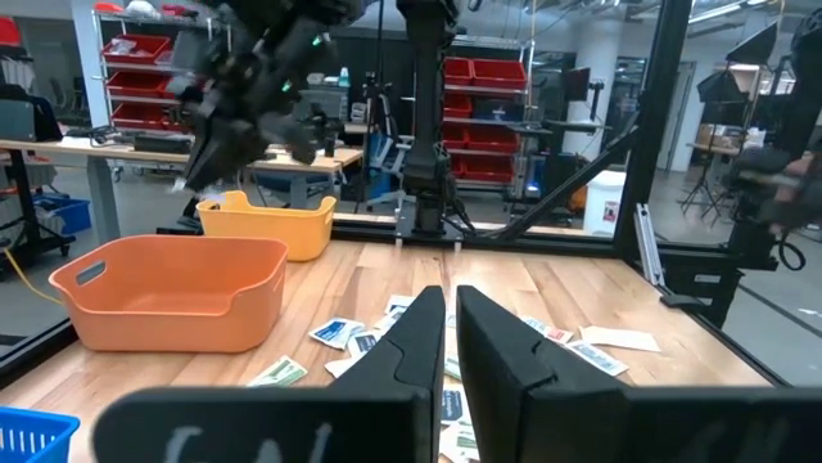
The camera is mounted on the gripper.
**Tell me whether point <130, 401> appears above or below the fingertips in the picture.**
below

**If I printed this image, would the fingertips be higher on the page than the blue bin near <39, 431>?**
yes

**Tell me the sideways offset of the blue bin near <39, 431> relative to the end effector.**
left by 24.1cm

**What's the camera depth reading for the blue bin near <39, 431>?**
around 25.3cm

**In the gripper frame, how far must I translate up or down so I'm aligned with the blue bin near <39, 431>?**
down by 14.4cm

